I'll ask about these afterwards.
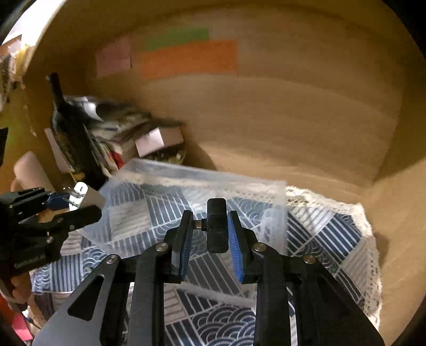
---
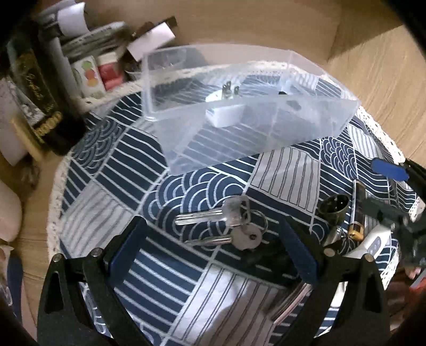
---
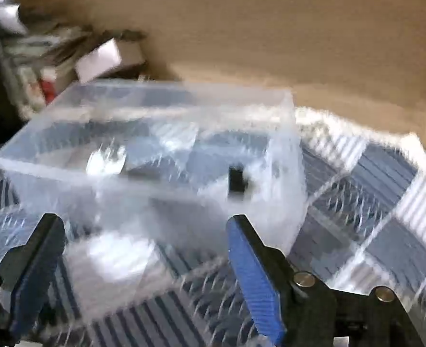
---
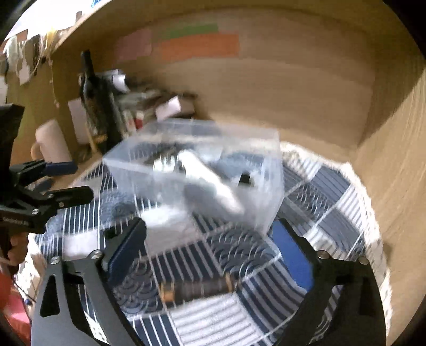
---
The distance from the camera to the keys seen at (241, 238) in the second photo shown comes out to 116mm.
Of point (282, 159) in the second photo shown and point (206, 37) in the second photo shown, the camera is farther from point (206, 37) in the second photo shown.
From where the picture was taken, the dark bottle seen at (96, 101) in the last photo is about 275mm away.
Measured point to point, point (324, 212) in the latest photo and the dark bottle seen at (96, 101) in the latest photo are 493mm apart.
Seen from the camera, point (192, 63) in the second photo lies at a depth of 202mm.
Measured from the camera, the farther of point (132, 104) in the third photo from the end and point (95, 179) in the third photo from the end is point (132, 104) in the third photo from the end.
